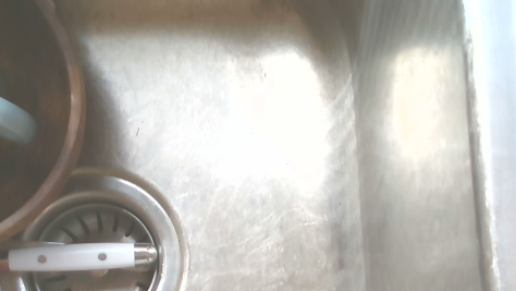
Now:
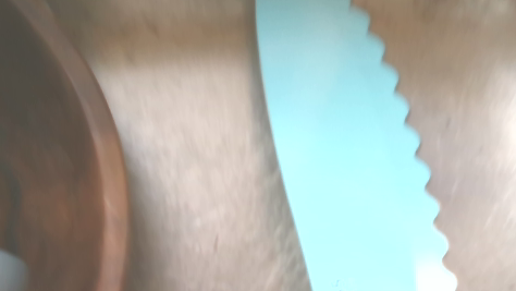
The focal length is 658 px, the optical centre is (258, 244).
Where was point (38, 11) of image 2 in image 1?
[46, 8]
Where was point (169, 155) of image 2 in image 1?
[116, 83]
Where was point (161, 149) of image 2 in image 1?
[112, 80]
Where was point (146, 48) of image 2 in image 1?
[107, 24]
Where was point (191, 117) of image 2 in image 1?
[129, 63]
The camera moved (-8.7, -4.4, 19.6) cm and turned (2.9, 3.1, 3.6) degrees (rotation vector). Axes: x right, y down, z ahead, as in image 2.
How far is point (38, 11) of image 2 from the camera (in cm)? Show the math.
Same point in image 1: (46, 8)
Lens distortion: small
Without the rotation = (46, 8) rotated by (-2.9, -3.1, -3.6) degrees = (-4, 56)
Parallax in y = 56 - 11 = 45 px
Pixels from centre = 56 - 244 = -188 px
Depth = (focal length * move down - pixels from centre * move ahead) / parallax = (658 * (-4.4) - (-188) * 19.6) / 45 = (-2895.2 - (-3684.8)) / 45 = 789.6 / 45 = 17.5 cm
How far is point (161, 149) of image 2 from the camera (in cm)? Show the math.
Same point in image 1: (112, 80)
Lens distortion: small
Without the rotation = (112, 80) rotated by (-2.9, -3.1, -3.6) degrees = (67, 124)
Parallax in x = 67 - 161 = -94 px
Pixels from centre = 67 - 258 = -191 px
Depth = (focal length * move right - pixels from centre * move ahead) / parallax = (658 * (-8.7) - (-191) * 19.6) / (-94) = (-5724.6 - (-3743.6)) / (-94) = -1981 / (-94) = 21.1 cm
